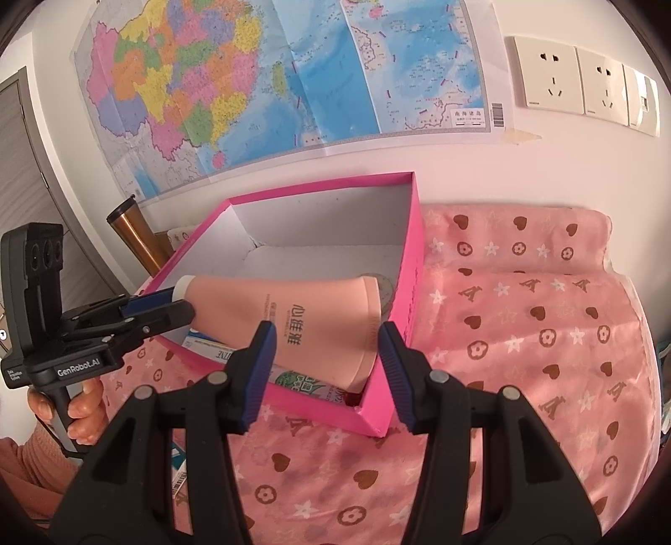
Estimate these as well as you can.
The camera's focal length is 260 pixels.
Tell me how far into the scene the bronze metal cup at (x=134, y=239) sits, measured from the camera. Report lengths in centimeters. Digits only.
45.0

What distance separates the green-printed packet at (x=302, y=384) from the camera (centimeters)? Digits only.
20.8

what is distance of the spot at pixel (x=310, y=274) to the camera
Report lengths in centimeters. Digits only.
34.9

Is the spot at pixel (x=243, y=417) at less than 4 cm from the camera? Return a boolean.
False

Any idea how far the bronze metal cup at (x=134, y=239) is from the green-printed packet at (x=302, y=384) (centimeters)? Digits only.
49.0

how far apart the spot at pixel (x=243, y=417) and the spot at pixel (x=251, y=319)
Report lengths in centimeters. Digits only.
8.5

